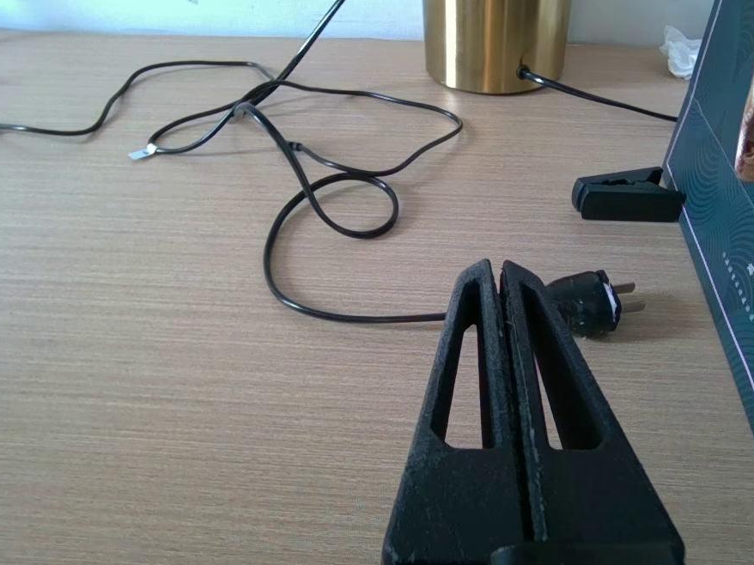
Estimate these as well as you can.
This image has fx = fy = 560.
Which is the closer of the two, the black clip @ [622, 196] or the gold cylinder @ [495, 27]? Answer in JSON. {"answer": "black clip"}
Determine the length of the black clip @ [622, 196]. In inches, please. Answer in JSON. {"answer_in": 2.6}
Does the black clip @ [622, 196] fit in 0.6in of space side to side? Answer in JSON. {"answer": false}
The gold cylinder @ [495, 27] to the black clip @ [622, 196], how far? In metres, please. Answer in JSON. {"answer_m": 0.181}
